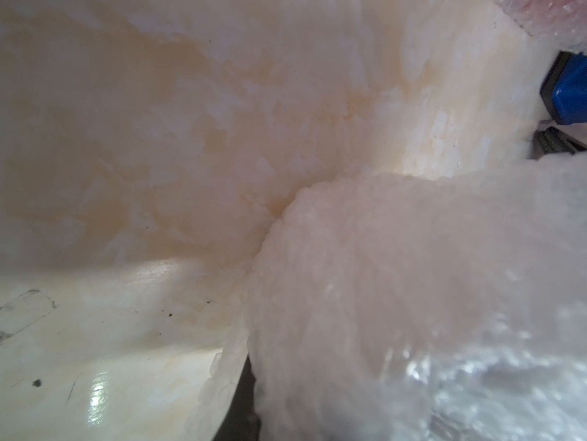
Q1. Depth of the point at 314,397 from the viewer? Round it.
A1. 2 inches.

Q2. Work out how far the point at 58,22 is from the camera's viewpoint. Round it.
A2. 3 inches.

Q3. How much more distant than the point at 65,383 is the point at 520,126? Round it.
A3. 4 inches.

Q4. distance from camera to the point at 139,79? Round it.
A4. 3 inches.

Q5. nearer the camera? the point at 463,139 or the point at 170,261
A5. The point at 170,261.

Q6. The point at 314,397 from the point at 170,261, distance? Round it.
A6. 3 inches.

